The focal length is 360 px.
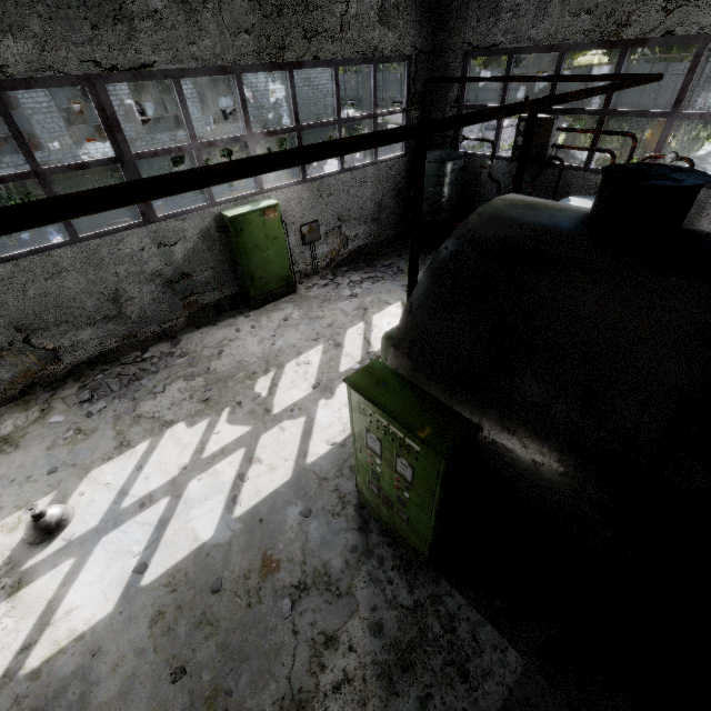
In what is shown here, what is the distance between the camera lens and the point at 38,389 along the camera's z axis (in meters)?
7.49

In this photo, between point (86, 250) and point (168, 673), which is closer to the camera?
point (168, 673)

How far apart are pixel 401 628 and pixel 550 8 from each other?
483 inches

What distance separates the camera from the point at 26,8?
5199 millimetres

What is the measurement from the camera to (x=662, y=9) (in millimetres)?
6828

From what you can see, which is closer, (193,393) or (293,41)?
(193,393)

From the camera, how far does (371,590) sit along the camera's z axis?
4.39m

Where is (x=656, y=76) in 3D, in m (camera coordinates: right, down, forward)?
(5.49, -5.11, 6.50)

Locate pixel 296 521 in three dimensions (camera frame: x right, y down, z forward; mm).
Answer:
(-853, 2383, 5102)

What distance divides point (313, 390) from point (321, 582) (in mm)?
3441

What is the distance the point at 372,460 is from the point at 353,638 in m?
1.99

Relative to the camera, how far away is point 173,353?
8.28 m

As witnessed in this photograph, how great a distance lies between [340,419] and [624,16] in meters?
9.94

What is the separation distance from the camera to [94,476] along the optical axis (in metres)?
5.86

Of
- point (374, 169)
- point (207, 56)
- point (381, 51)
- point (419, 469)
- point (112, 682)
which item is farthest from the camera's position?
point (374, 169)

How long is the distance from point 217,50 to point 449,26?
6.71 metres

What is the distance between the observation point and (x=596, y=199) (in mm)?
3252

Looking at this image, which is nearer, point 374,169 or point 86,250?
point 86,250

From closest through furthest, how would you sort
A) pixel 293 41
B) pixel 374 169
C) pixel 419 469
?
pixel 419 469 < pixel 293 41 < pixel 374 169

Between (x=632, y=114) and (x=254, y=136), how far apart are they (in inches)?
331

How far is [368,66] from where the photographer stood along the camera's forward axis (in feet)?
49.0

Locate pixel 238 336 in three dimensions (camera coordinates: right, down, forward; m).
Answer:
(-2.87, -0.48, 8.71)

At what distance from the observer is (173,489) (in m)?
5.60
